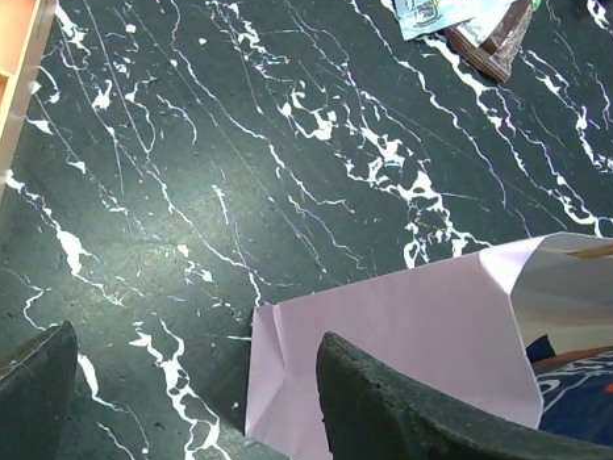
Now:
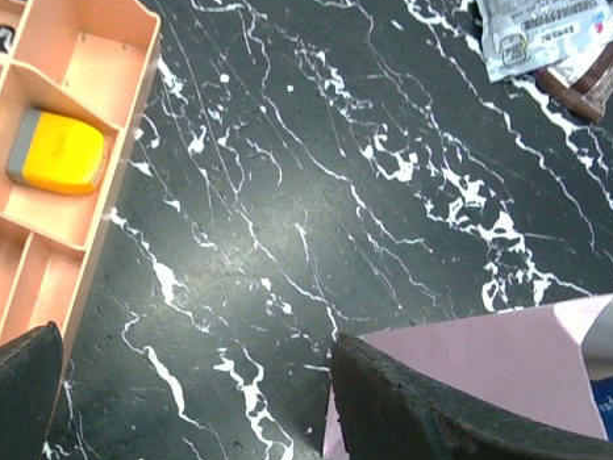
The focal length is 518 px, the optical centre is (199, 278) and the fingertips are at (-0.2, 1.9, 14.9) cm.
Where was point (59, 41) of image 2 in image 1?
out of view
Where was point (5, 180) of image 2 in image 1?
out of view
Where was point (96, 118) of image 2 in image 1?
out of view
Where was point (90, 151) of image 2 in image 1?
out of view
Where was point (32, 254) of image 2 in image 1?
out of view
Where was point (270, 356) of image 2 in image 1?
[190, 328]
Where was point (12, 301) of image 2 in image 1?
out of view
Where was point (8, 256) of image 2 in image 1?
out of view
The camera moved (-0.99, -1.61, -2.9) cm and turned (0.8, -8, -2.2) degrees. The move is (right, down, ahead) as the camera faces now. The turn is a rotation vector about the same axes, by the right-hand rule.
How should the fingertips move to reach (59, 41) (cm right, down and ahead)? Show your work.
In image 1: out of view, so can't triangulate
Depth by eye ≈ 33.5 cm
Right of the camera ≈ -9.1 cm
Down from the camera ≈ -15.5 cm
Offset = (right, down, depth) - fingertips = (-9.1, -15.5, 33.5) - (-0.2, 1.9, 14.9) = (-8.9, -17.4, 18.6) cm
Would the fingertips close on that exact spot? no
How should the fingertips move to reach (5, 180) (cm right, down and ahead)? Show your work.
In image 1: out of view, so can't triangulate
Depth by eye ≈ 31.1 cm
Right of the camera = (x - centre x) * depth / focal length = (5 - 199) * 31.1 / 518 = -11.6 cm
Down from the camera = (y - centre y) * depth / focal length = (180 - 278) * 31.1 / 518 = -5.9 cm
Offset = (right, down, depth) - fingertips = (-11.6, -5.9, 31.1) - (-0.2, 1.9, 14.9) = (-11.4, -7.8, 16.2) cm
Would the fingertips close on that exact spot? no
